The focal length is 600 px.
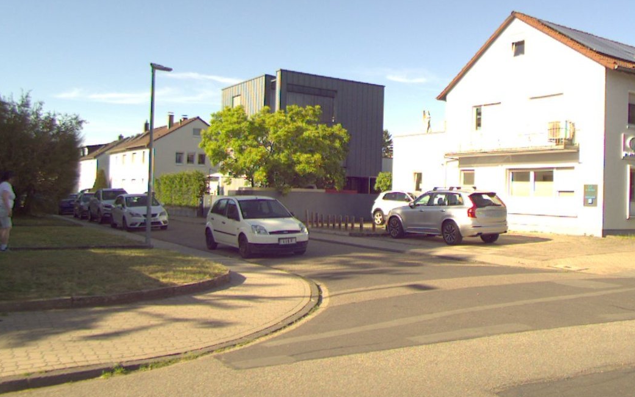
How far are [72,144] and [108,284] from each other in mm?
19052

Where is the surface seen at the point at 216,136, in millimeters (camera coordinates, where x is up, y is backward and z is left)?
(3302, -33361, 5515)

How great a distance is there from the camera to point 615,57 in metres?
22.6

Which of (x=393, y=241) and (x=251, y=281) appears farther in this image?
(x=393, y=241)

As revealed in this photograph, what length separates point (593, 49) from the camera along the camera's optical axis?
73.4 feet

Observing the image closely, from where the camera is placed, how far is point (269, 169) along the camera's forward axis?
31.9 metres

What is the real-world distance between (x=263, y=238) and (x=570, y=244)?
9.51 m

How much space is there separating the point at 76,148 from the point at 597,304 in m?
22.3

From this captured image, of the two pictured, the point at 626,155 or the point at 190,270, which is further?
the point at 626,155

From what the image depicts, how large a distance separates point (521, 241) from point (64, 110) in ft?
63.7

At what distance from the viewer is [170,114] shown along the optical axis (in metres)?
70.2

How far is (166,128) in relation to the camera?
214 feet

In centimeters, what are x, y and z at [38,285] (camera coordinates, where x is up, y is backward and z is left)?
(-107, -807, 361)

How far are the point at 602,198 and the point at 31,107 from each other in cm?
2255

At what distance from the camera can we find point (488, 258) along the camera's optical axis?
602 inches

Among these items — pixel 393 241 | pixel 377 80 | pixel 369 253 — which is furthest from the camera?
pixel 377 80

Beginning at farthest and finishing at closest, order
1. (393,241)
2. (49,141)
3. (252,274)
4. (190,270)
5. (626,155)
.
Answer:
(49,141), (626,155), (393,241), (252,274), (190,270)

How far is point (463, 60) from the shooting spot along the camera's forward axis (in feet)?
89.2

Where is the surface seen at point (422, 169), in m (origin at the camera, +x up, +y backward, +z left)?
(1.43, -29.98, -5.31)

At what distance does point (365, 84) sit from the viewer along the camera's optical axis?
143 feet

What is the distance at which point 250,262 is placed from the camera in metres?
12.7

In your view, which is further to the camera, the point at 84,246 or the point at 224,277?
the point at 84,246

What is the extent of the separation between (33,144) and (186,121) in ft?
138
